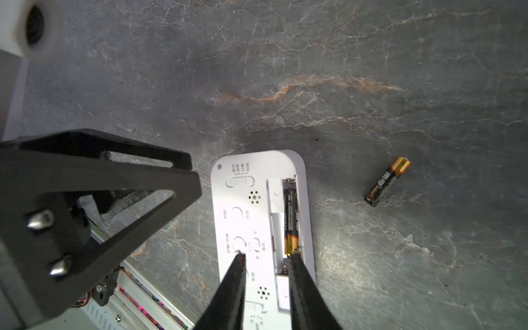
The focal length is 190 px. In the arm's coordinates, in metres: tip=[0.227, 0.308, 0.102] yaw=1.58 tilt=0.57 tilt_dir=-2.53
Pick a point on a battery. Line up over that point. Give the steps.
Battery: pixel (400, 165)
Spot straight below the gripper: (284, 238)
Offset right in the picture: about 0.081 m
Offset up in the picture: about 0.047 m
Picture right, in the arm's axes = (cos(yaw), sin(yaw)) = (cos(1.58), sin(1.58)) = (-0.009, 1.000)
Picture up, in the arm's axes = (-sin(yaw), cos(yaw)) = (-1.000, -0.009)
Move = offset right * picture right + offset up * picture up = 0.081 * (-0.009, 1.000) + 0.047 * (-1.000, -0.009) = (-0.048, 0.081) m
Target = tip + move = (0.227, 0.308) + (-0.048, 0.081) = (0.179, 0.389) m
Distance to move = sqrt((-0.048)^2 + 0.081^2) = 0.094 m
Lined up before the move (within 0.02 m)? 0.094 >= 0.02, so no
